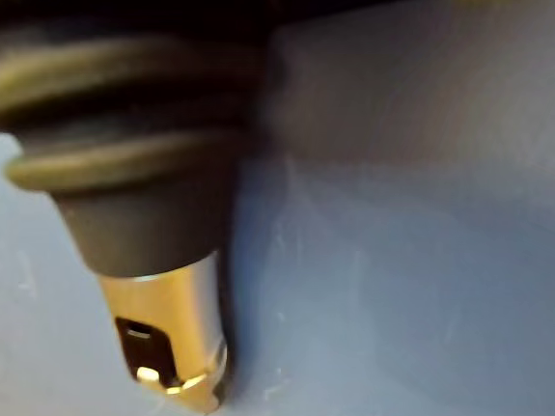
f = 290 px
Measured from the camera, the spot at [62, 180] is 6.2 centimeters away.
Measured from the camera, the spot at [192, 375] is 9.3 centimeters away.
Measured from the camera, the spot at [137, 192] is 6.4 centimeters away.
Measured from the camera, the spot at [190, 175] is 6.8 centimeters away.
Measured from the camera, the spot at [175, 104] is 6.2 centimeters away.
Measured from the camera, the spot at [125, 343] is 8.7 centimeters away.
